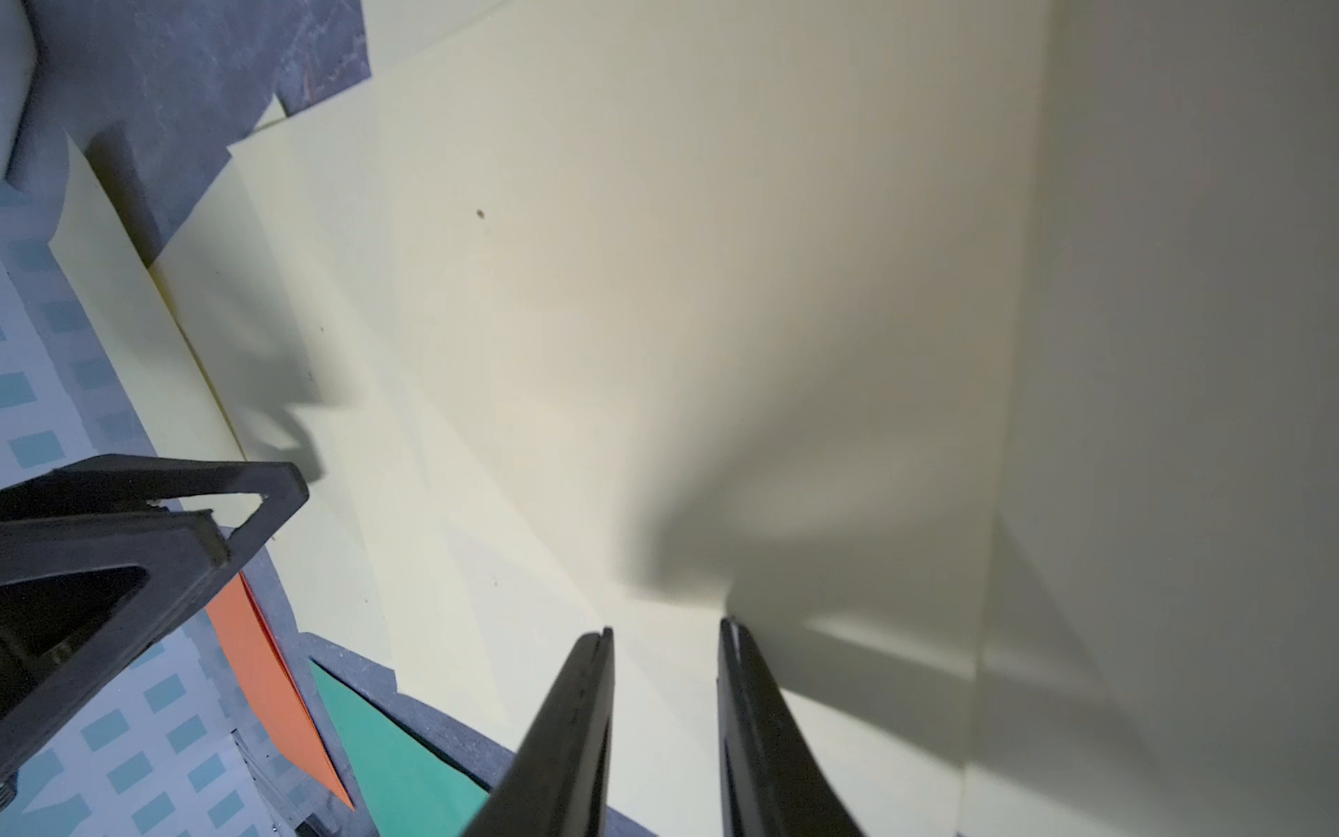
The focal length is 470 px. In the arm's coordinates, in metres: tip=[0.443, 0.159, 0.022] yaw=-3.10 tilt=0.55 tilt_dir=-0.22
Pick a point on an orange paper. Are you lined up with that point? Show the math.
Orange paper: at (269, 673)
Going straight down, the gripper lands at: (688, 633)
Offset right in the picture ≈ -0.358 m
Offset up in the picture ≈ -0.216 m
Picture right, in the arm's axes = (cos(yaw), sin(yaw)) = (cos(-3.10), sin(-3.10)) = (-0.999, -0.042)
Picture up, in the arm's axes = (-sin(yaw), cos(yaw)) = (0.042, -0.999)
Move = offset right × picture right + offset up × picture up = -0.358 × (-0.999, -0.042) + (-0.216) × (0.042, -0.999) = (0.349, 0.231) m
Goal = tip + move = (0.443, 0.159) + (0.349, 0.231) = (0.792, 0.390) m
Distance to move = √(0.349² + 0.231²) = 0.419 m
Lined up (within 0.02 m)? 0.419 ≥ 0.02, so no
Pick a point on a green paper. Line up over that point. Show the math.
Green paper: at (391, 754)
Going straight down, the gripper lands at: (688, 633)
Offset right in the picture ≈ -0.180 m
Offset up in the picture ≈ -0.169 m
Picture right, in the arm's axes = (cos(yaw), sin(yaw)) = (cos(-3.10), sin(-3.10)) = (-0.999, -0.042)
Picture up, in the arm's axes = (-sin(yaw), cos(yaw)) = (0.042, -0.999)
Move = offset right × picture right + offset up × picture up = -0.180 × (-0.999, -0.042) + (-0.169) × (0.042, -0.999) = (0.173, 0.176) m
Goal = tip + move = (0.443, 0.159) + (0.173, 0.176) = (0.616, 0.335) m
Distance to move = √(0.173² + 0.176²) = 0.247 m
Lined up before the move (within 0.02 m)? 0.247 ≥ 0.02, so no
